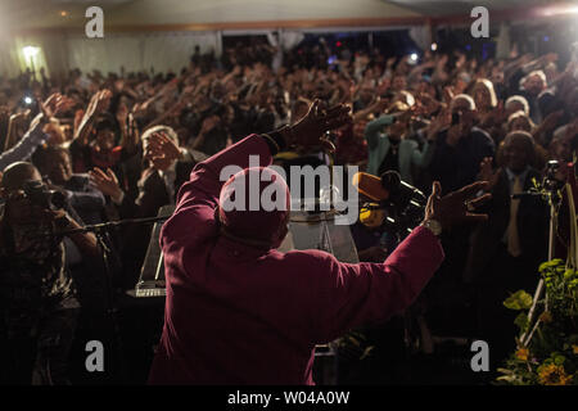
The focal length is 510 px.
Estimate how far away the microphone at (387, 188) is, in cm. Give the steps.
Edges: (357, 191), (421, 191)
Real size across the view ≈ 20.5 cm
Size in pixels = 421 − 357 = 64 px
Depth = focal length × real size / size in pixels = 510 × 20.5 / 64 = 163.4 cm
